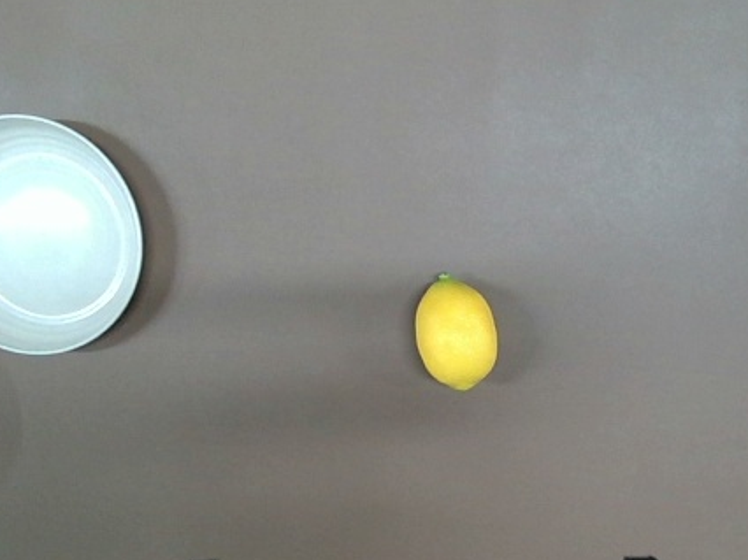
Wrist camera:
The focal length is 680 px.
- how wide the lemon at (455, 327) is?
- Something like 6.2 centimeters.
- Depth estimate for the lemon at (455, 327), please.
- Maybe 51.9 centimeters.
